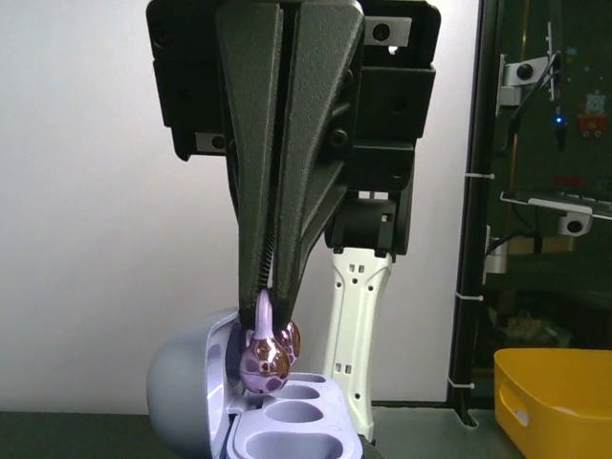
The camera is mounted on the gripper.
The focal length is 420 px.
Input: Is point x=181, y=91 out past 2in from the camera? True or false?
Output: True
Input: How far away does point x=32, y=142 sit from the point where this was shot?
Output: 25.8in
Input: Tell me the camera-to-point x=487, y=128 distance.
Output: 26.7in
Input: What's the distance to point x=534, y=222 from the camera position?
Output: 28.6in
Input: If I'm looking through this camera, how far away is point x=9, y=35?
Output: 25.0in
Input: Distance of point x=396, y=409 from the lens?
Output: 28.9in
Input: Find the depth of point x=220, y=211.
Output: 26.9in
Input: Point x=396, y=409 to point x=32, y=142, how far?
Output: 30.0in
